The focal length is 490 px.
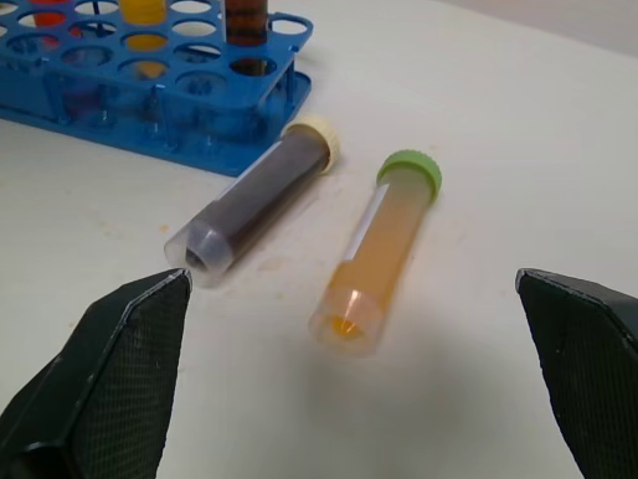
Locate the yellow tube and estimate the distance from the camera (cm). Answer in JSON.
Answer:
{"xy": [377, 251], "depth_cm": 21.9}

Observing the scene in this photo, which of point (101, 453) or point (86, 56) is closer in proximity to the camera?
point (101, 453)

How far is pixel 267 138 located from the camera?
31.0 centimetres

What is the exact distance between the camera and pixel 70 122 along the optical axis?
0.295m

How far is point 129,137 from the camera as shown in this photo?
296 mm

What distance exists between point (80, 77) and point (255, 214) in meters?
0.132

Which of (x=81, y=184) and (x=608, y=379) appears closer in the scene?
(x=608, y=379)

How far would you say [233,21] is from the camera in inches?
11.68

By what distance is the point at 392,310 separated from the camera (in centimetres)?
22.8

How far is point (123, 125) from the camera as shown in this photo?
0.986 ft

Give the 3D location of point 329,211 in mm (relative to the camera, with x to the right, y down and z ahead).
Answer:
(6, -16, 274)

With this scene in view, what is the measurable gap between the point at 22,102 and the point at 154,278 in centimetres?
26.7

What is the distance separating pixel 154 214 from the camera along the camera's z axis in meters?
0.260

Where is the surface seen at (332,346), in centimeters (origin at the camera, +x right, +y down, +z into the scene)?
(0.6, 4.7, 21.1)

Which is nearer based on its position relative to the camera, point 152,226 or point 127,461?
point 127,461

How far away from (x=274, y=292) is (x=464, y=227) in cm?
11.5

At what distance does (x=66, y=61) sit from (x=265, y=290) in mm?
179

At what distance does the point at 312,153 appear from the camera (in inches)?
10.55
